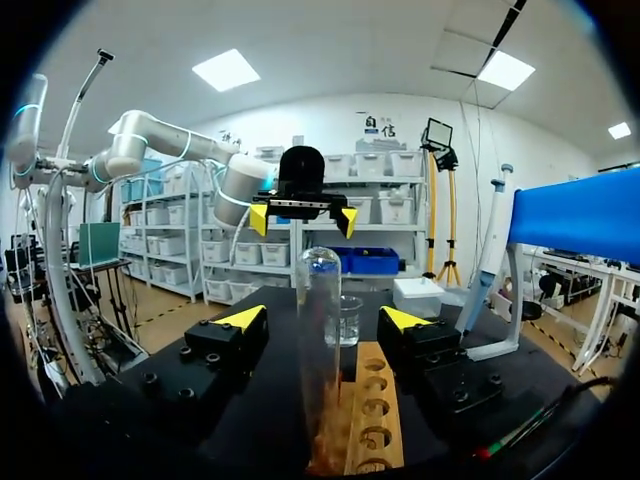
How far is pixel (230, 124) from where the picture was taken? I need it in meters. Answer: 2.571 m.
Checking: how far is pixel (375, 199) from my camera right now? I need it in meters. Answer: 2.178 m.
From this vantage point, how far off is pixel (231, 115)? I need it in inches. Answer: 101.0 in.
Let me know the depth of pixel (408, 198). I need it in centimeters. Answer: 164.5 cm.
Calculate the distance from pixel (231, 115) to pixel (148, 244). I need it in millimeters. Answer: 2323 mm.
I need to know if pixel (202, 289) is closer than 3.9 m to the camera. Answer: Yes.
